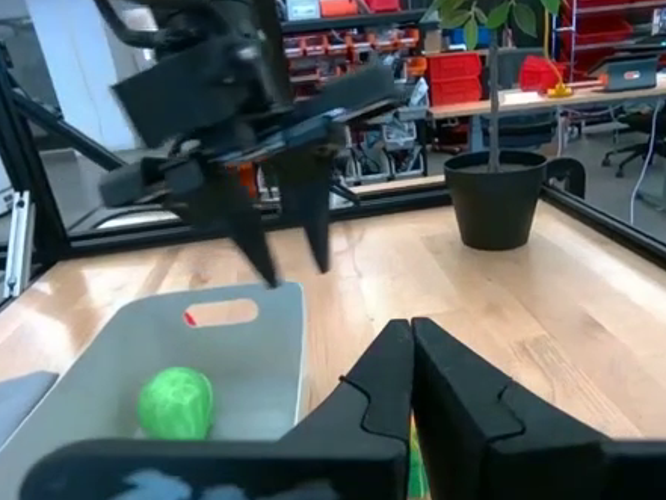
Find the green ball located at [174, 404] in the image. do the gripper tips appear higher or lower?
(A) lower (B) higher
B
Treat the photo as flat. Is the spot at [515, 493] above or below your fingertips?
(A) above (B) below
B
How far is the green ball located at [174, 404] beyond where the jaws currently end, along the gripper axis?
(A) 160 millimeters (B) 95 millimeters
A
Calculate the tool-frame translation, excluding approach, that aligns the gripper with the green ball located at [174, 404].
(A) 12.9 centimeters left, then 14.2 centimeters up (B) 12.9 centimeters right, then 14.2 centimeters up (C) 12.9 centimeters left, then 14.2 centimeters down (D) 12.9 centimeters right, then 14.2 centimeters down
C
